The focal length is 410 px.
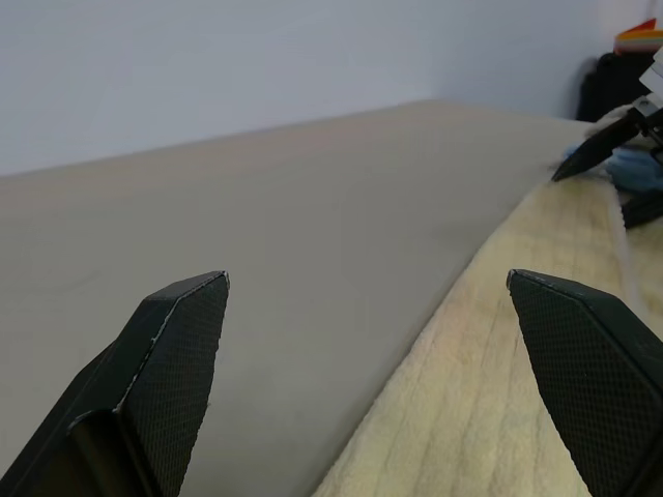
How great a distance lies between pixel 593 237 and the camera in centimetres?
30.4

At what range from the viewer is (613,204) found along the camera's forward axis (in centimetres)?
35.5

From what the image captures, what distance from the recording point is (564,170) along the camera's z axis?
39.3 cm

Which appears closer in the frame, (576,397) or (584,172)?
(576,397)

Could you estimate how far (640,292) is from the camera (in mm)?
243

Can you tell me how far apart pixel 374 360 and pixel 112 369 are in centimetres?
16.1

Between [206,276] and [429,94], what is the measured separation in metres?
0.912

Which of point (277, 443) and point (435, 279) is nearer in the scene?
point (277, 443)

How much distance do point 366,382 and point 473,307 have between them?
8.5 centimetres

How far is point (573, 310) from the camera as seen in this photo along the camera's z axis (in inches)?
2.99

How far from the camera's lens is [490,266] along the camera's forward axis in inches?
10.99

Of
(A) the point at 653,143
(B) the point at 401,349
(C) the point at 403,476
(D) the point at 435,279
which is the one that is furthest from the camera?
(A) the point at 653,143

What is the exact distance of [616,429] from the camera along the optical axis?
2.52 inches

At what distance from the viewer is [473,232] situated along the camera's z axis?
33.1 cm

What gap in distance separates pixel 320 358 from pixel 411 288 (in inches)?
3.34

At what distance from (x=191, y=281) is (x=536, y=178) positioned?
1.412 ft

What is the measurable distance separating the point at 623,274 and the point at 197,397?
0.276 meters

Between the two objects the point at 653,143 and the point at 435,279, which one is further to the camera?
the point at 653,143

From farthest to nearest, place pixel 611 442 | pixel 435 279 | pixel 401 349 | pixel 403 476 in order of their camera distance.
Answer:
pixel 435 279 > pixel 401 349 > pixel 403 476 > pixel 611 442

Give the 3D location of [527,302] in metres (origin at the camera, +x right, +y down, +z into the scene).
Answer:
(0.045, 0.012, 0.093)

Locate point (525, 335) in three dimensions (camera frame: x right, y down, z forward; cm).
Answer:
(4.6, 2.0, 9.5)

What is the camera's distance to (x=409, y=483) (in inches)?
5.55

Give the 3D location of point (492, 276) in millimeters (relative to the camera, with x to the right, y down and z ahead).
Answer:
(106, 17, 268)
